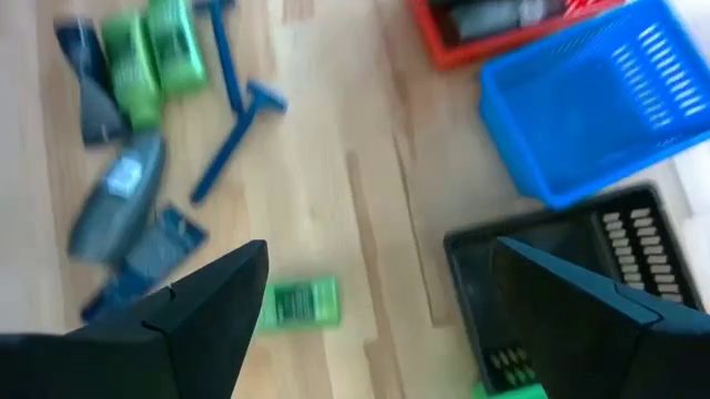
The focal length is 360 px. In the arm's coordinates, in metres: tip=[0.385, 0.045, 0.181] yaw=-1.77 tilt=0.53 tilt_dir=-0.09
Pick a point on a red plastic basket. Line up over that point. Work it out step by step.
Red plastic basket: pixel (449, 55)
Going straight down, the gripper lands at: (381, 261)
Offset right in the picture ≈ 0.051 m
Offset up in the picture ≈ 0.149 m
Picture right, in the arm's axes = (cos(yaw), sin(yaw)) = (cos(-1.77), sin(-1.77)) = (-0.198, -0.980)
Picture up, in the arm's axes = (-sin(yaw), cos(yaw)) = (0.980, -0.198)
Move = offset right · picture right + offset up · picture up = 0.051 · (-0.198, -0.980) + 0.149 · (0.980, -0.198) = (0.136, -0.079) m
Target = tip + move = (0.385, 0.045) + (0.136, -0.079) = (0.521, -0.034) m
Length of the move = √(0.136² + (-0.079)²) = 0.157 m
Lined up before the move (within 0.02 m)? 0.157 ≥ 0.02, so no
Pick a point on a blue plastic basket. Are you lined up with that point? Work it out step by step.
Blue plastic basket: pixel (595, 99)
Going straight down, the gripper lands at: (381, 261)
Offset right in the picture ≈ 0.185 m
Offset up in the picture ≈ 0.138 m
Picture right, in the arm's axes = (cos(yaw), sin(yaw)) = (cos(-1.77), sin(-1.77)) = (-0.198, -0.980)
Picture up, in the arm's axes = (-sin(yaw), cos(yaw)) = (0.980, -0.198)
Move = offset right · picture right + offset up · picture up = 0.185 · (-0.198, -0.980) + 0.138 · (0.980, -0.198) = (0.099, -0.209) m
Target = tip + move = (0.385, 0.045) + (0.099, -0.209) = (0.484, -0.164) m
Length of the move = √(0.099² + (-0.209)²) = 0.231 m
Lined up (within 0.02 m)? 0.231 ≥ 0.02, so no
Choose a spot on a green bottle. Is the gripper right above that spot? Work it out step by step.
Green bottle: pixel (169, 17)
Going straight down, the gripper lands at: (381, 261)
Offset right in the picture ≈ -0.177 m
Offset up in the picture ≈ 0.200 m
Picture right, in the arm's axes = (cos(yaw), sin(yaw)) = (cos(-1.77), sin(-1.77)) = (-0.198, -0.980)
Picture up, in the arm's axes = (-sin(yaw), cos(yaw)) = (0.980, -0.198)
Move = offset right · picture right + offset up · picture up = -0.177 · (-0.198, -0.980) + 0.200 · (0.980, -0.198) = (0.231, 0.134) m
Target = tip + move = (0.385, 0.045) + (0.231, 0.134) = (0.616, 0.179) m
Length of the move = √(0.231² + 0.134²) = 0.267 m
Lined up (within 0.02 m)? 0.267 ≥ 0.02, so no
